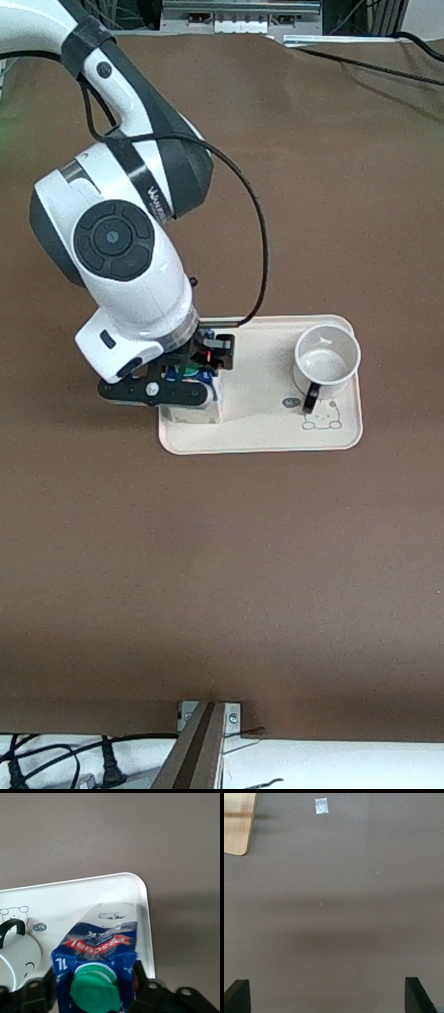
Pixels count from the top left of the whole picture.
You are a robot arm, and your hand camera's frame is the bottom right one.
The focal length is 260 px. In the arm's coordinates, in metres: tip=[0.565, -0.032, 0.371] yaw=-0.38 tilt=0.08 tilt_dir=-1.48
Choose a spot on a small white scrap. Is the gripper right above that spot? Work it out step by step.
Small white scrap: at (322, 807)
Going straight down, the gripper lands at: (333, 886)
Offset right in the picture ≈ -0.018 m
Offset up in the picture ≈ 0.156 m
Picture right, in the arm's axes = (cos(yaw), sin(yaw)) = (cos(-0.38), sin(-0.38)) = (0.929, -0.371)
Picture up, in the arm's axes = (-sin(yaw), cos(yaw)) = (0.371, 0.929)
Move = offset right × picture right + offset up × picture up = -0.018 × (0.929, -0.371) + 0.156 × (0.371, 0.929) = (0.041, 0.152) m
New position = tip + move = (0.565, -0.032) + (0.041, 0.152) = (0.606, 0.120) m
Distance to move = √(0.041² + 0.152²) = 0.157 m
Lined up (within 0.02 m)? 0.157 ≥ 0.02, so no
